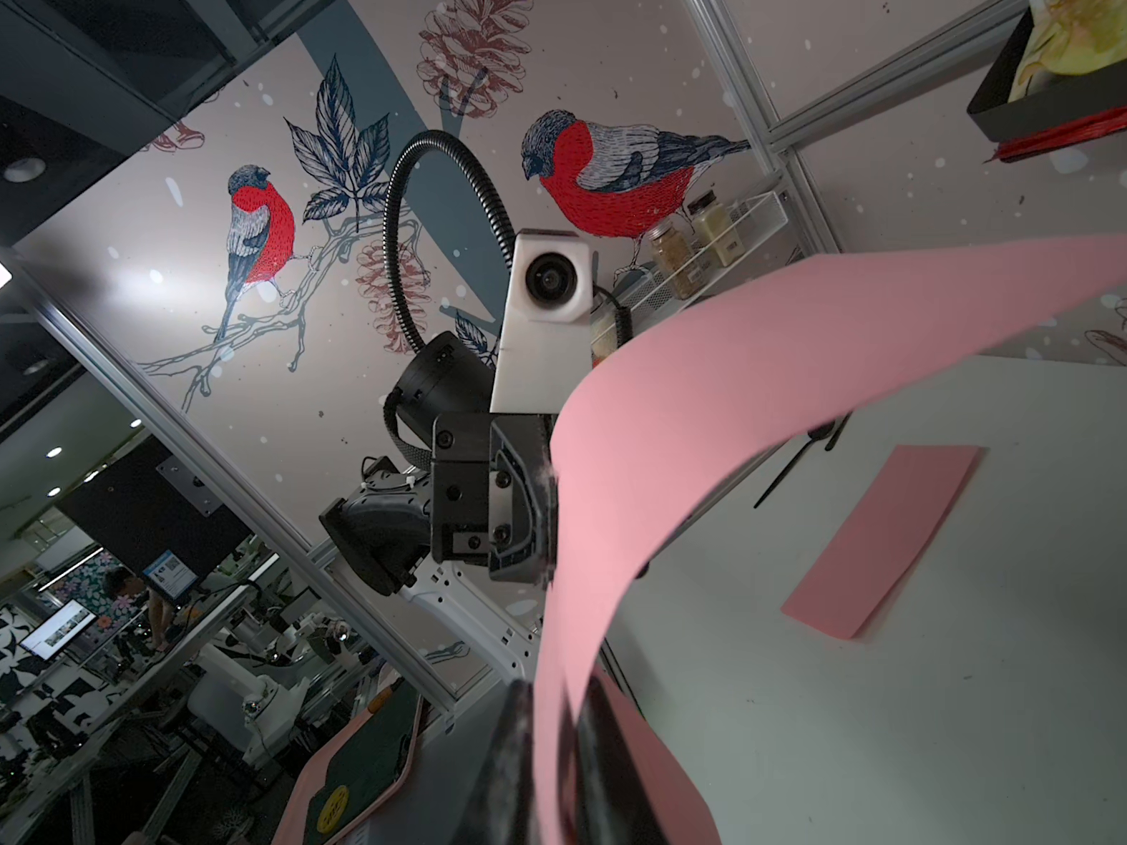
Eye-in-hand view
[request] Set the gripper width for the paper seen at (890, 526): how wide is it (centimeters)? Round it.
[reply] About 9 cm.
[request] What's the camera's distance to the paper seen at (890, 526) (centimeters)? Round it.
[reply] Approximately 61 cm.
